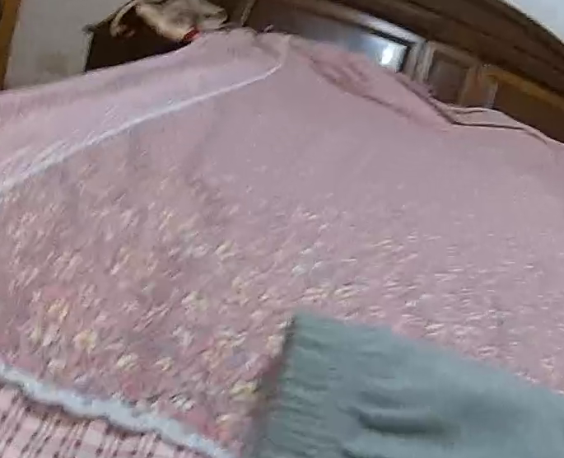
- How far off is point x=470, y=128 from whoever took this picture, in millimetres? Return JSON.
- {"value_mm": 1879}
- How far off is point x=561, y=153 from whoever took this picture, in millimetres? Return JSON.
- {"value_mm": 1911}
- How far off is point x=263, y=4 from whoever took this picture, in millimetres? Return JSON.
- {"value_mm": 2281}
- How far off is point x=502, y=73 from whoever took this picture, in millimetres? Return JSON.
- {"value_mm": 2254}
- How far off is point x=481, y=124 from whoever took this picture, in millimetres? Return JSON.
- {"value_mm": 1919}
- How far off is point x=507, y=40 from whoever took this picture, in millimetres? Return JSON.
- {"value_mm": 2228}
